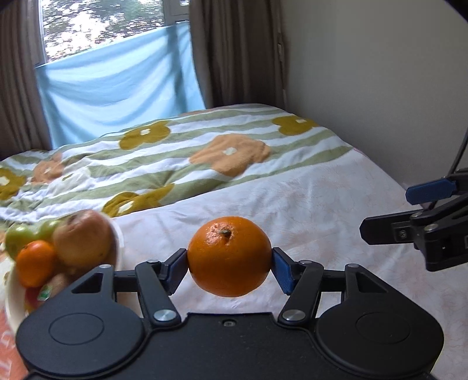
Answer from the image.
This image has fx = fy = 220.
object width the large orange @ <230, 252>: 52 mm
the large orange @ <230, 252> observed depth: 123 mm
